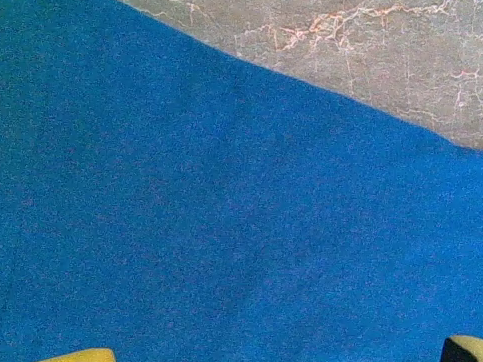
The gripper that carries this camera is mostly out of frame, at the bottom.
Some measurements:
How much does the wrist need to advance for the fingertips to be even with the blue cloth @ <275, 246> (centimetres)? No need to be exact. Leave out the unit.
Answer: 7
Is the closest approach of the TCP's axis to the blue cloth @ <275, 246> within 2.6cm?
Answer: yes
